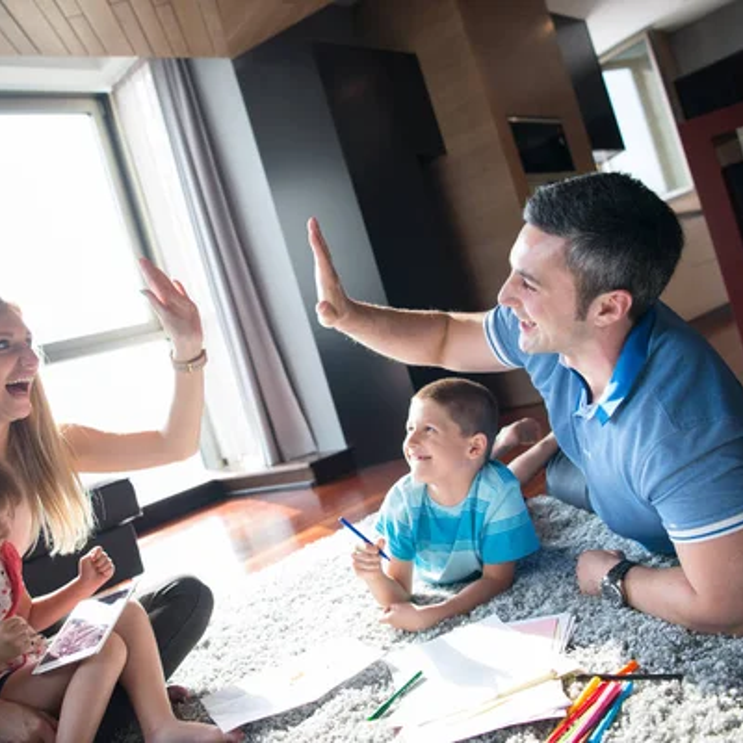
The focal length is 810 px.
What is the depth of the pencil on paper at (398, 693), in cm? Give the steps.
Endpoints: (369, 721), (423, 671)
Physical size ≈ 11.3 cm
Size in pixels = √((423 - 369)² + (721 - 671)²) = 74 px
Depth = focal length × physical size / size in pixels = 810 × 11.3 / 74 = 123.7 cm
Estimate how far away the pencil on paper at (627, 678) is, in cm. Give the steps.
Endpoints: (571, 677), (683, 677)
Physical size ≈ 15.4 cm
Size in pixels = 683 - 571 = 112 px
Depth = focal length × physical size / size in pixels = 810 × 15.4 / 112 = 111.4 cm
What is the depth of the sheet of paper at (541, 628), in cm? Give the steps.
Endpoints: (505, 622), (564, 651)
Physical size ≈ 10.9 cm
Size in pixels = √((564 - 505)² + (651 - 622)²) = 66 px
Depth = focal length × physical size / size in pixels = 810 × 10.9 / 66 = 133.8 cm
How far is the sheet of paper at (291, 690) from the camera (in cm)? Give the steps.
Endpoints: (211, 718), (378, 649)
Physical size ≈ 31.8 cm
Size in pixels = √((378 - 211)² + (718 - 649)²) = 181 px
Depth = focal length × physical size / size in pixels = 810 × 31.8 / 181 = 142.3 cm
